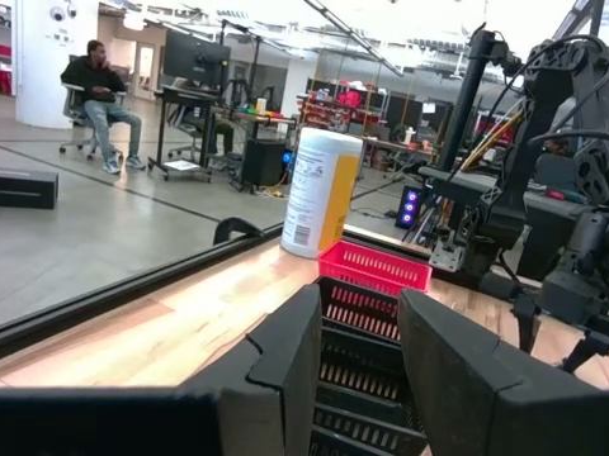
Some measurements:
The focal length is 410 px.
depth offset the surface at x=416, y=71 relative to the surface at x=461, y=323 ... 4.07 m
which nearer the surface at x=157, y=242 or the surface at x=12, y=419 ... The surface at x=12, y=419
camera-to-surface at x=382, y=94 distance ... 4.03 m
which nearer the surface at x=142, y=335 or the surface at x=273, y=38 ... The surface at x=142, y=335
true distance the surface at x=382, y=94 to the surface at x=12, y=419 ... 4.29 m
d(the surface at x=157, y=242, the surface at x=416, y=71) ... 3.15 m
measured distance the surface at x=461, y=323 to the surface at x=273, y=38 ... 4.66 m
